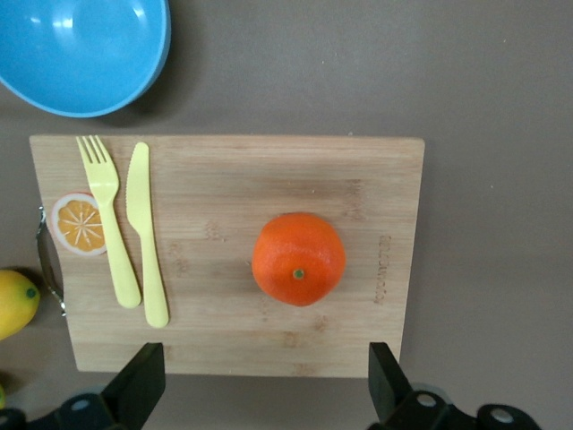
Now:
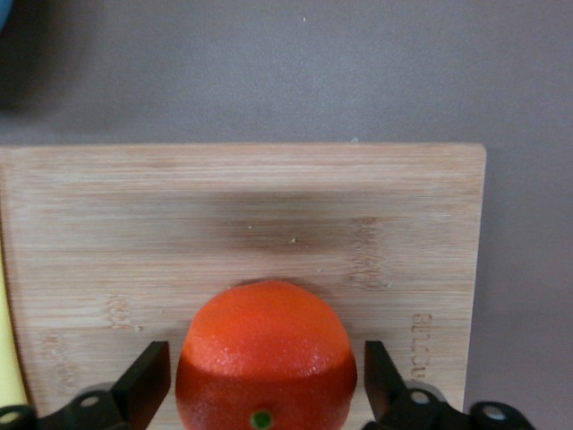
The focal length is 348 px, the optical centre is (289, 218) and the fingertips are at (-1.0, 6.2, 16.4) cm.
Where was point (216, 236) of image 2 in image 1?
[269, 188]
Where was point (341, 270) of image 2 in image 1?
[340, 209]
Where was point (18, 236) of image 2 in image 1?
[158, 186]
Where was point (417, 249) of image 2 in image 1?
[383, 198]
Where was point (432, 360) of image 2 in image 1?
[391, 263]
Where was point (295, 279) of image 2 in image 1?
[313, 213]
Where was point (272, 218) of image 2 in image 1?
[301, 178]
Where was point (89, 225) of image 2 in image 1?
[198, 180]
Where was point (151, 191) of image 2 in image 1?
[234, 162]
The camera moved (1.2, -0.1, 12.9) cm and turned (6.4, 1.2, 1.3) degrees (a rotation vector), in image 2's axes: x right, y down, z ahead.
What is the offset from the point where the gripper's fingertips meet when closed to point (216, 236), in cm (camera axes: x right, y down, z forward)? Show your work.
Match in image 1: (269, 188)
Lens distortion: small
Without the rotation = (269, 188) rotated by (-6.4, -1.2, -1.3) degrees = (262, 227)
Parallax in x = 262 - 216 = 46 px
Pixels from centre = 262 - 289 = -27 px
Depth = (focal length · move right - pixels from centre · move ahead) / parallax = (348 · 1.2 - (-27) · 12.9) / 46 = (417.6 - (-348.3)) / 46 = 765.9 / 46 = 16.6 cm
Right of the camera = (x - centre x) · depth / focal length = (216 - 289) · 16.6 / 348 = -3.5 cm
Down from the camera = (y - centre y) · depth / focal length = (236 - 218) · 16.6 / 348 = 0.9 cm
From the fingertips = (right, down, depth) - fingertips = (-3.5, 0.9, 16.6) - (-1.0, 6.2, 16.4) = (-2.5, -5.3, 0.2) cm
Between the fingers? no
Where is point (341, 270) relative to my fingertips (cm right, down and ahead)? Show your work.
Match in image 1: (340, 209)
Lens distortion: small
Without the rotation = (340, 209) rotated by (-6.4, -1.2, -1.3) degrees = (333, 247)
Parallax in y = 247 - 270 = -23 px
Pixels from centre = 247 - 218 = 29 px
Depth = (focal length · move down - pixels from centre · move ahead) / parallax = (348 · (-0.1) - 29 · 12.9) / (-23) = (-34.8 - 374.1) / (-23) = -408.9 / (-23) = 17.8 cm
Right of the camera = (x - centre x) · depth / focal length = (341 - 289) · 17.8 / 348 = 2.7 cm
Down from the camera = (y - centre y) · depth / focal length = (270 - 218) · 17.8 / 348 = 2.7 cm
From the fingertips = (right, down, depth) - fingertips = (2.7, 2.7, 17.8) - (-1.0, 6.2, 16.4) = (3.7, -3.5, 1.4) cm
Between the fingers? no
